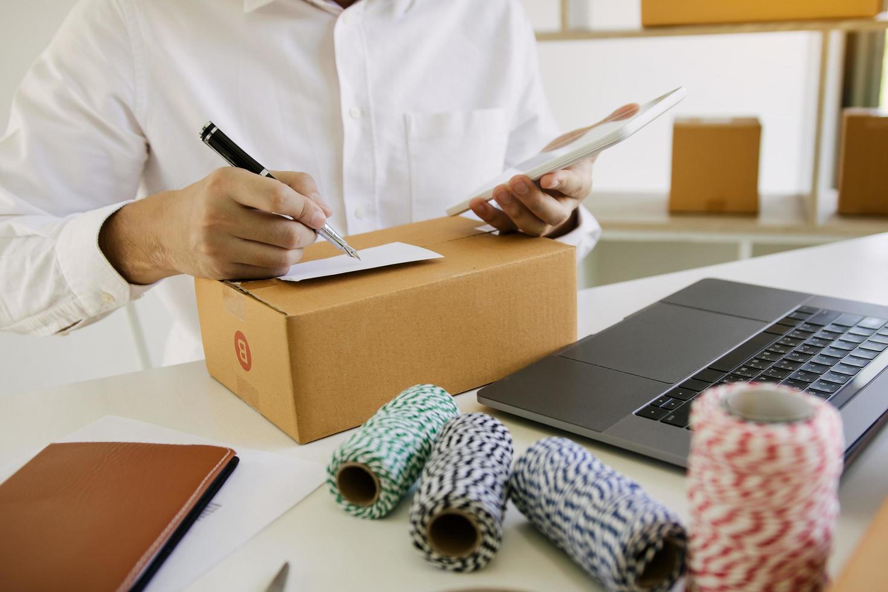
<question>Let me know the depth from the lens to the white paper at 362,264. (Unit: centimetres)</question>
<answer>79.7 centimetres.</answer>
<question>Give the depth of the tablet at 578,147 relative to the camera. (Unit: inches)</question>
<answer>Its depth is about 33.0 inches.</answer>
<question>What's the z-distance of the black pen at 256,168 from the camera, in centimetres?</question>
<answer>Its depth is about 81.7 centimetres.</answer>
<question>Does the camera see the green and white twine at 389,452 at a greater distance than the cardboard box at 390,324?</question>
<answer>Nope</answer>
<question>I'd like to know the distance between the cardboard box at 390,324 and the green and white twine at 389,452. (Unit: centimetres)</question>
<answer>The distance is about 12.1 centimetres.</answer>
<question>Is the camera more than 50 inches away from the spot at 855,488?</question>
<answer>Nope</answer>
